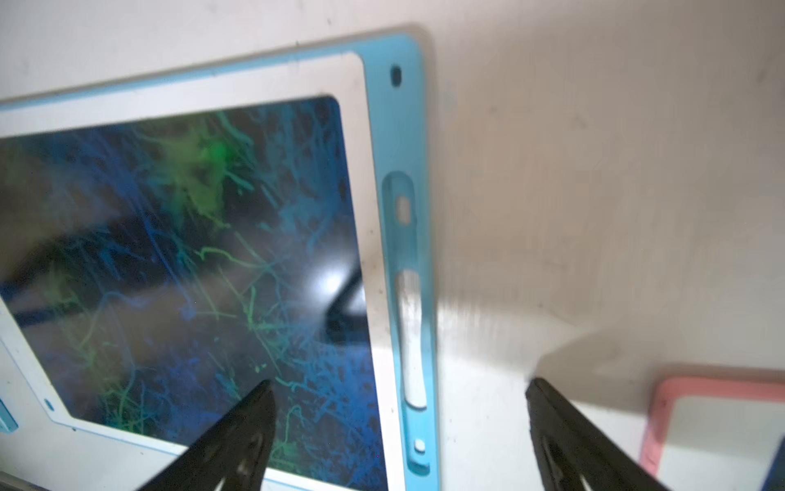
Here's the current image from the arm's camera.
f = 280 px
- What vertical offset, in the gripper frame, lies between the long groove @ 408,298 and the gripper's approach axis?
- up 2.8 centimetres
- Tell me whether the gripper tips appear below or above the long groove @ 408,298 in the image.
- below
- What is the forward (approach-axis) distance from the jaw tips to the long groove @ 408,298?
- approximately 1.6 centimetres
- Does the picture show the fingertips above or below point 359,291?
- below
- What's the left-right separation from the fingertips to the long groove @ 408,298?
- right 0.4 centimetres
